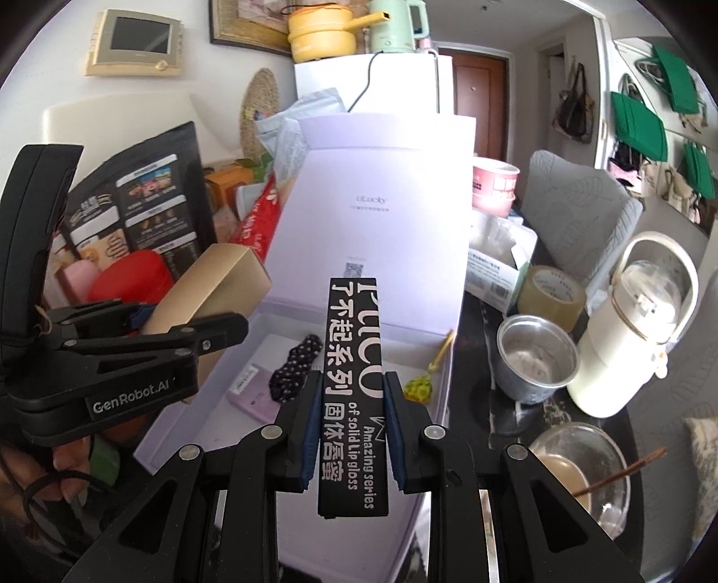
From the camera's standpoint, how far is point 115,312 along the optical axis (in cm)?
12.5

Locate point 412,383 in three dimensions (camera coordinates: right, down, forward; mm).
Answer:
(54, 71, 243)

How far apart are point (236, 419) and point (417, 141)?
375mm

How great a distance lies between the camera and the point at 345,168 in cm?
31.8

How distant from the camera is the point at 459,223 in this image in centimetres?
26.5

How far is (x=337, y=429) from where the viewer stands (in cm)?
9.7

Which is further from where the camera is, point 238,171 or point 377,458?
point 238,171

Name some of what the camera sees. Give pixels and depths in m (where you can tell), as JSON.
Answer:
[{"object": "lilac card", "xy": [251, 395], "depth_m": 0.252}, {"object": "glass bowl", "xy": [583, 470]}, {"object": "tape roll", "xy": [552, 292]}, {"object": "narrow black lip-gloss box", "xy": [352, 385], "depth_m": 0.110}, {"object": "white kettle-like bottle", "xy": [633, 345]}, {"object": "white gift box", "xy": [179, 430], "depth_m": 0.206}]

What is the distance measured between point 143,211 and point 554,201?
805 mm

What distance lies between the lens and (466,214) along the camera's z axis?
266 mm

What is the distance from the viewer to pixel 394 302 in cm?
26.4

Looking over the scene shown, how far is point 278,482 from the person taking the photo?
64mm

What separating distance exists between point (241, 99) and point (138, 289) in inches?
26.20

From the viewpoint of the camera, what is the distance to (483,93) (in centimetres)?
244.2

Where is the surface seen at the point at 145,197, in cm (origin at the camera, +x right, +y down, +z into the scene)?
(-25.1, -13.1, 24.4)

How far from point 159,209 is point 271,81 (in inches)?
17.84

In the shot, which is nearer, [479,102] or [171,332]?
[171,332]

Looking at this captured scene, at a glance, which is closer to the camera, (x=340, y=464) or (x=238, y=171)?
(x=340, y=464)
